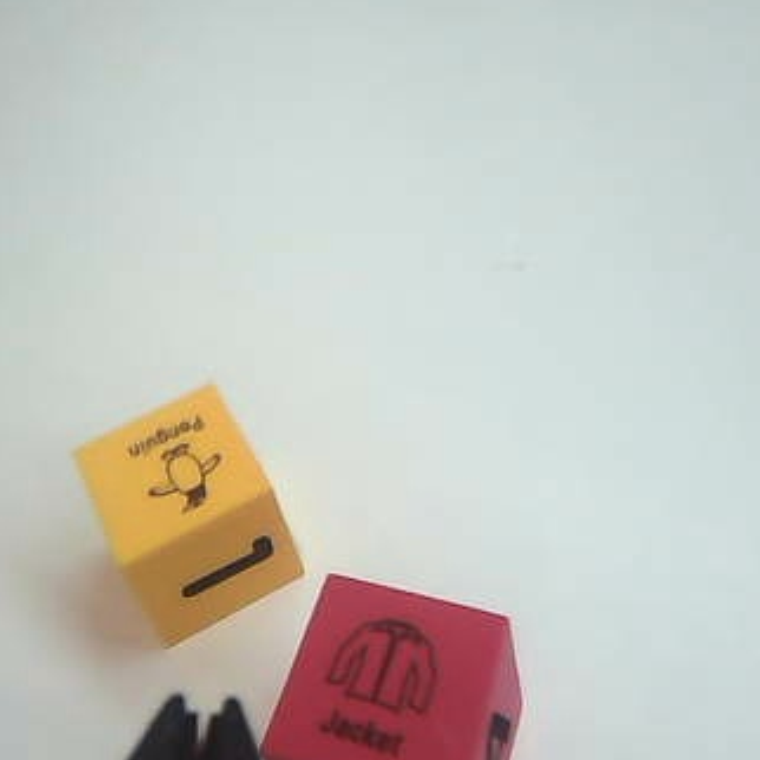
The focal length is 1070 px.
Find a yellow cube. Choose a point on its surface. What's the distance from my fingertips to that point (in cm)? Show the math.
Where the fingertips would meet: pixel (205, 742), depth: about 9.6 cm
Yellow cube: pixel (185, 503), depth: about 31.9 cm
Forward = object depth - fingertip depth = 31.9 - 9.6 = 22.3 cm
Right of the fingertips: about -2.7 cm
Down from the fingertips: about 1.6 cm
Total distance = sqrt(forward^2 + right^2 + down^2) = sqrt(22.3^2 + (-2.7)^2 + 1.6^2) = 22.5 cm
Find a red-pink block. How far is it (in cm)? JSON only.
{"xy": [395, 723], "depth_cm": 25.8}
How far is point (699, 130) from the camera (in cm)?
46.7
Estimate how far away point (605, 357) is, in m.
0.389
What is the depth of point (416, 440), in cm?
38.0
